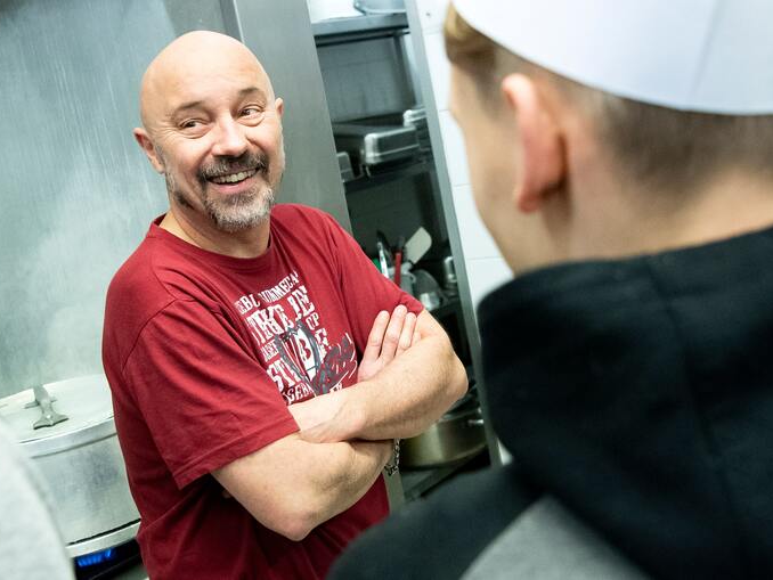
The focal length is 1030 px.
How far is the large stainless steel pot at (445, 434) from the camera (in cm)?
287.7
